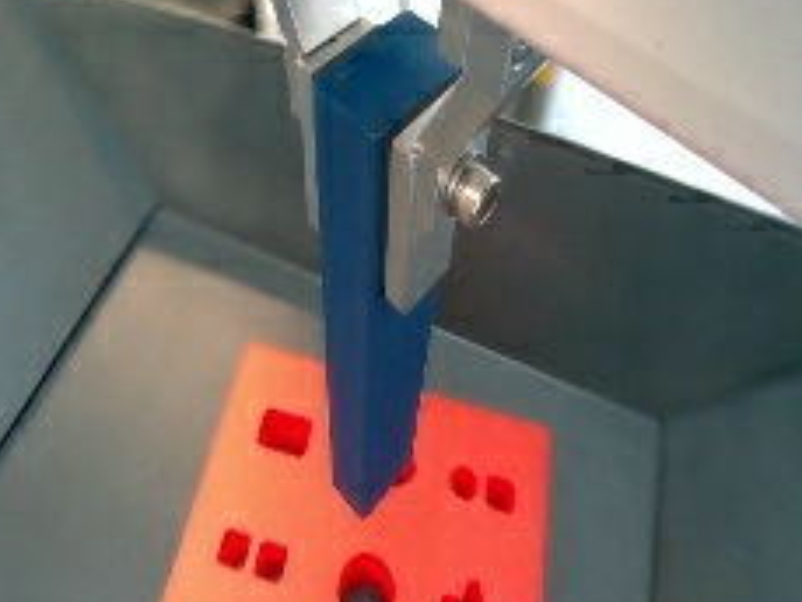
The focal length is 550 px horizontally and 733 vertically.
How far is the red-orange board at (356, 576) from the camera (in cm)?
35.0
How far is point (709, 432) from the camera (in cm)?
41.7
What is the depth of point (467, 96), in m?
0.107
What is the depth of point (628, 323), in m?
0.419
